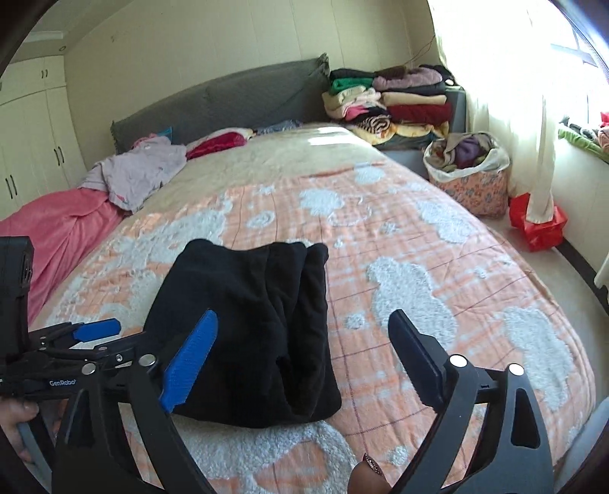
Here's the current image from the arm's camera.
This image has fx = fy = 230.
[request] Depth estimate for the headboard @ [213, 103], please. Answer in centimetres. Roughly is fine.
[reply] 162
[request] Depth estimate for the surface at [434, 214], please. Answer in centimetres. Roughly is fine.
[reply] 37
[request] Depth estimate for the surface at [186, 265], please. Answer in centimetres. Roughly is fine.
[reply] 28
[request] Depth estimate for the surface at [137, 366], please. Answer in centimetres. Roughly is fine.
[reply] 6
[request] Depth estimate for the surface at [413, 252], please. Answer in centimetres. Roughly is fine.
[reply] 31
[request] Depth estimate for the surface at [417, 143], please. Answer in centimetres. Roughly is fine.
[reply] 135
